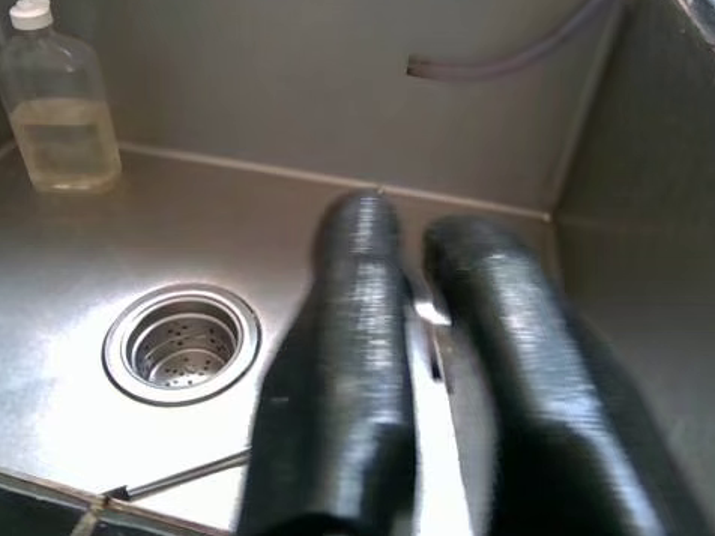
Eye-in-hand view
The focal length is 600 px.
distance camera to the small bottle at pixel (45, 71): 47.7 cm
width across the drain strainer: 10.7 cm
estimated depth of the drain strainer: 43.3 cm
